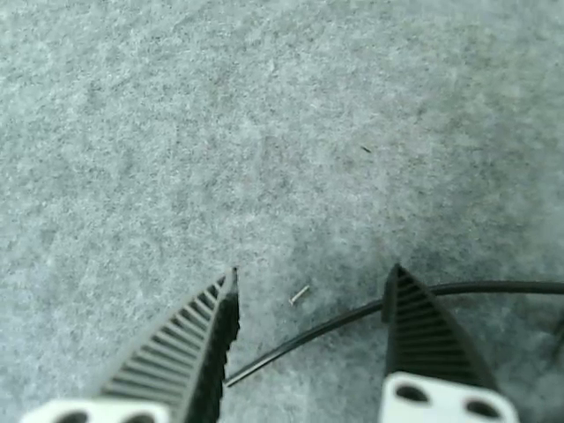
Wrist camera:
Where along the depth axis is point (461, 183), counting from the camera? Reply in plain English.
Looks like 13.7 cm.
Given point (276, 372) and point (109, 53), return the one farther from the camera. Reply in plain English.
Point (109, 53), by depth.
i need the depth for point (413, 266)
Reply in plain English.
Around 13.6 cm.
So how far is point (232, 404) from point (413, 266)? Reply in plain English.
Roughly 8.0 cm in a straight line.
